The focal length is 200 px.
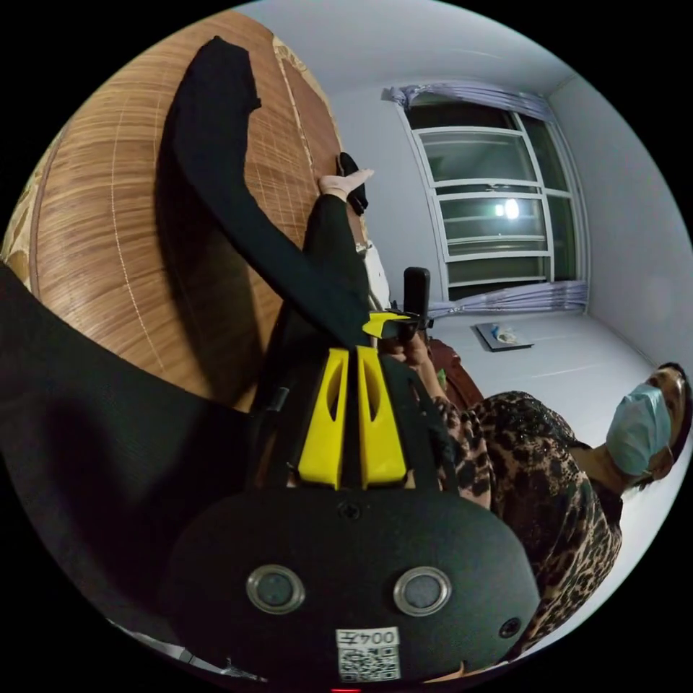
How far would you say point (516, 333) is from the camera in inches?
69.80

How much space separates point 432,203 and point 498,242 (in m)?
0.948

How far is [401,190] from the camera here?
173.8 centimetres

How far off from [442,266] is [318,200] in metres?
1.971

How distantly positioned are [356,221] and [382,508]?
1.414 meters

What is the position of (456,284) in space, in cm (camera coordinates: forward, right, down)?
(223.1, 133.5, -85.6)

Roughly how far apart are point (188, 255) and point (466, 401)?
158.9 centimetres

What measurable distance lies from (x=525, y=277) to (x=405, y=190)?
6.060 feet

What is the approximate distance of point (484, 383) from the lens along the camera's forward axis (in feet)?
4.634

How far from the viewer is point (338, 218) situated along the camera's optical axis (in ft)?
1.901

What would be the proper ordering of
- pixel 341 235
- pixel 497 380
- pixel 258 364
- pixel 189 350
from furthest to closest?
pixel 497 380 → pixel 341 235 → pixel 258 364 → pixel 189 350

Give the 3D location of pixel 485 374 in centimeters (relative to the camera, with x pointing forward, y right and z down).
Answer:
(149.5, 116.0, 17.6)

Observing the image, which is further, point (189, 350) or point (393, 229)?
point (393, 229)

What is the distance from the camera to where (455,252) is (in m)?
2.053

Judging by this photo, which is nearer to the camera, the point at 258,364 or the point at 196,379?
the point at 196,379

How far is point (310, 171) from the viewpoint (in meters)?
0.583

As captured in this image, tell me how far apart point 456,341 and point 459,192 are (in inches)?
67.39

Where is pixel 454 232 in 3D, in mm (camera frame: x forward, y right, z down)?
(1933, 1228, -1406)

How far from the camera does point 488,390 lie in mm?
1337

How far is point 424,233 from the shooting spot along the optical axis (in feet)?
6.376

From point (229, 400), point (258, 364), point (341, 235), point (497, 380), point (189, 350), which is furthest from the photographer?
point (497, 380)

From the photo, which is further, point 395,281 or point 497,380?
point 395,281

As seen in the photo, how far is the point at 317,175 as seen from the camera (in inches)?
24.91
